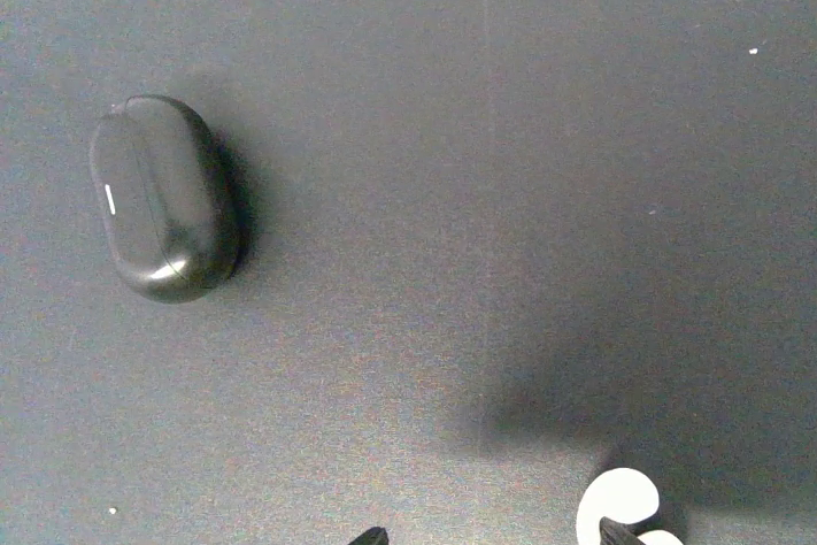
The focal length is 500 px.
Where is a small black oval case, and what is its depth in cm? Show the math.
Location: (167, 197)
Edges: (138, 95), (189, 300)
Size in pixels = sqrt((189 - 138)^2 + (300 - 95)^2) = 211 px
True size: about 6.5 cm
Depth = focal length * true size / size in pixels = 500 * 6.5 / 211 = 15.4 cm
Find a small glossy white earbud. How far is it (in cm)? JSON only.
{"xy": [621, 496], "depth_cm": 11.9}
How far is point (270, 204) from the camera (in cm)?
15.9
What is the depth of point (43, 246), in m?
0.186
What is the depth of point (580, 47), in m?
0.135
